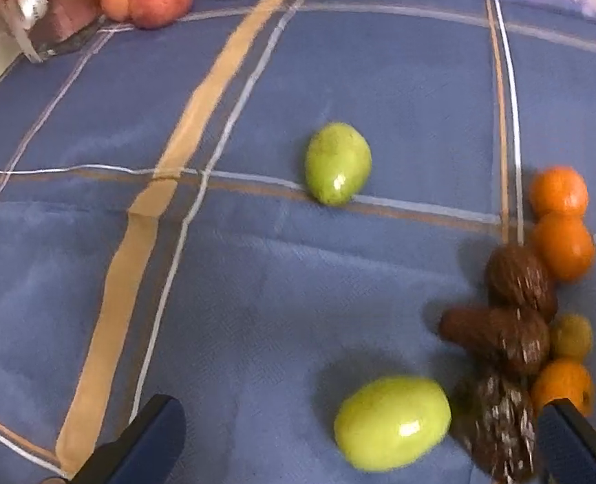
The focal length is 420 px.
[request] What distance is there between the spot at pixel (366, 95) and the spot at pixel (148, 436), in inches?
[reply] Roughly 10.6 inches
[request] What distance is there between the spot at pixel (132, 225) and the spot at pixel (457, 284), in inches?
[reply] Roughly 8.0 inches
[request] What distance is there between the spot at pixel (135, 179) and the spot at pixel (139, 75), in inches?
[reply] Roughly 5.6 inches
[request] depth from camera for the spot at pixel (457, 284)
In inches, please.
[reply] Roughly 8.2 inches
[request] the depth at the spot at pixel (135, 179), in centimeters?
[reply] Roughly 28.7 centimeters
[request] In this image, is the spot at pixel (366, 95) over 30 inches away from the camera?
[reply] No
